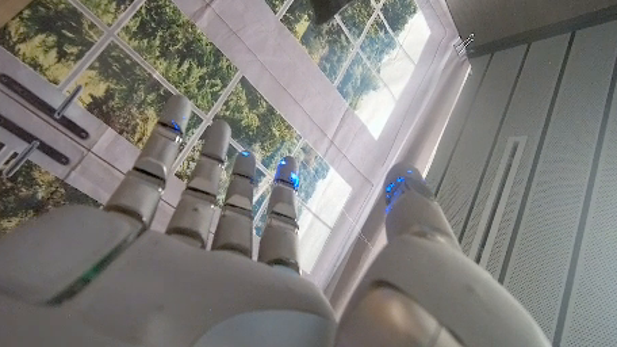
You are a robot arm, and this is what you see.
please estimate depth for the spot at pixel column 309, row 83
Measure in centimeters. 69 centimeters
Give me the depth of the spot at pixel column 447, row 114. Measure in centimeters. 99 centimeters
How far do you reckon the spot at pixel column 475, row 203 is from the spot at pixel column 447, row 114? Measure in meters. 0.69 meters
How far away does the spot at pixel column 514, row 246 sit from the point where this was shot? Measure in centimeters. 129 centimeters
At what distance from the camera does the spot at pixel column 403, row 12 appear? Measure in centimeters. 87 centimeters
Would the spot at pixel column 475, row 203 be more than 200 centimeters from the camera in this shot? No
